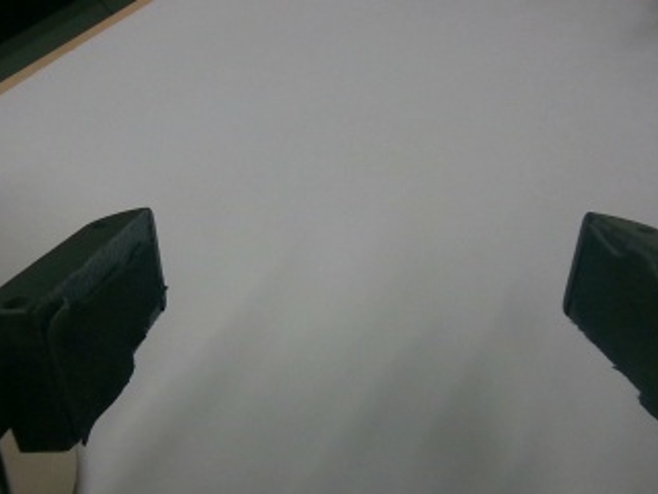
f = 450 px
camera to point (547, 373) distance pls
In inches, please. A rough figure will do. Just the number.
5
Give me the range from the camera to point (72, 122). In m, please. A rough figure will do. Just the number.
0.30
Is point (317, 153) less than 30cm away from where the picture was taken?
yep
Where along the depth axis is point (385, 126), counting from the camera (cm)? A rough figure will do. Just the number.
21
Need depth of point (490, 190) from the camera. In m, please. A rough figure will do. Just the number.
0.17
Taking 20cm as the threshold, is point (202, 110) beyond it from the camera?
yep
